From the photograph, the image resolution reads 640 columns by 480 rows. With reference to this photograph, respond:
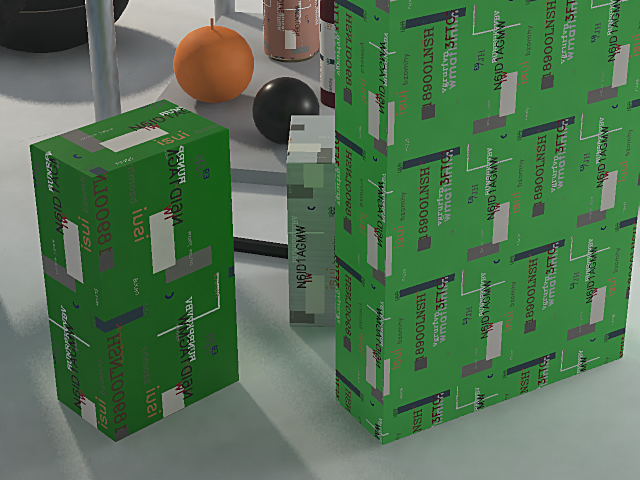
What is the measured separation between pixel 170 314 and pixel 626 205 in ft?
0.952

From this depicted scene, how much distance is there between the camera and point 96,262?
2.771 feet

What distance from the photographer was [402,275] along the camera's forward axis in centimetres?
84.8

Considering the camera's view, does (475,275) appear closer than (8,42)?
Yes

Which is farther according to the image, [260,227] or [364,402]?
[260,227]

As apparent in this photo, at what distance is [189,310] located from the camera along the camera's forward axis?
0.906 metres

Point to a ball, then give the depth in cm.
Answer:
(282, 106), 121.6 cm

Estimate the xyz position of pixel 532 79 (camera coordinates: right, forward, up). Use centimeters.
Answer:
(12.0, 83.7, 9.1)

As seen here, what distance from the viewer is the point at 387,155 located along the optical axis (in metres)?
0.805

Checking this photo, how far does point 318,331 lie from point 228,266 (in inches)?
4.78

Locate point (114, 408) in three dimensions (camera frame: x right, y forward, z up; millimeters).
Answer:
(-124, 891, -101)

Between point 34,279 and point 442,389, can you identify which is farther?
point 34,279

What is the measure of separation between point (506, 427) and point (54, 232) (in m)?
0.300

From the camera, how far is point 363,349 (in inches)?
34.97

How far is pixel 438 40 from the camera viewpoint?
79.1 cm

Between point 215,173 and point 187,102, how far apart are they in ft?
1.523

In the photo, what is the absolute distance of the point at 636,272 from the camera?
3.549ft

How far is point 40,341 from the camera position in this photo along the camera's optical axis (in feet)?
3.297
